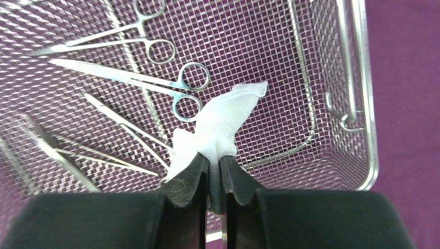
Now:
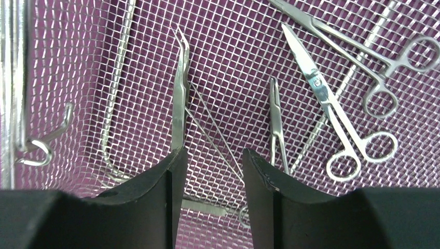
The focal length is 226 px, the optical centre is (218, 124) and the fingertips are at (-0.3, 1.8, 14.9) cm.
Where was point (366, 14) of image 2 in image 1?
[94, 13]
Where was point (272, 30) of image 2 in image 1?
[50, 70]
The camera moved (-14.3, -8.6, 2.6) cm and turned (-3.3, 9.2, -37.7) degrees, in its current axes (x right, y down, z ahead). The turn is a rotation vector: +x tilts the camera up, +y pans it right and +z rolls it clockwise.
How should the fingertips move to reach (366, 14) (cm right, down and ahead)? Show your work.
Match in image 1: (94, 13)
Lens distortion: small
Without the rotation = (94, 13) rotated by (3.3, -9.2, 37.7) degrees = (153, -84)
Parallax in x = 153 − 366 = -213 px
Pixels from centre = 153 − 218 = -65 px
Depth = (focal length × move right − pixels from centre × move ahead) ÷ parallax = (226 × (-14.3) − (-65) × 2.6) ÷ (-213) = (-3231.8 − (-169)) ÷ (-213) = -3062.8 ÷ (-213) = 14.4 cm
Right of the camera ≈ 9.6 cm
Down from the camera ≈ -7.1 cm
Offset = (right, down, depth) − fingertips = (9.6, -7.1, 14.4) − (-0.3, 1.8, 14.9) = (9.9, -8.9, -0.5) cm
Would closing now pinch that exact spot? no
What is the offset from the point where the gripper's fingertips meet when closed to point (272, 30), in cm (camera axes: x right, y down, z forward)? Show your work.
Match in image 1: (50, 70)
Lens distortion: small
Without the rotation = (50, 70) rotated by (3.3, -9.2, 37.7) degrees = (70, -71)
Parallax in x = 70 − 272 = -202 px
Pixels from centre = 70 − 218 = -148 px
Depth = (focal length × move right − pixels from centre × move ahead) ÷ parallax = (226 × (-14.3) − (-148) × 2.6) ÷ (-202) = (-3231.8 − (-384.8)) ÷ (-202) = -2847 ÷ (-202) = 14.1 cm
Right of the camera = (x − centre x) × depth ÷ focal length = (272 − 218) × 14.1 ÷ 226 = 3.4 cm
Down from the camera = (y − centre y) × depth ÷ focal length = (30 − 124) × 14.1 ÷ 226 = -5.9 cm
Offset = (right, down, depth) − fingertips = (3.4, -5.9, 14.1) − (-0.3, 1.8, 14.9) = (3.7, -7.7, -0.8) cm
Would closing now pinch that exact spot? no
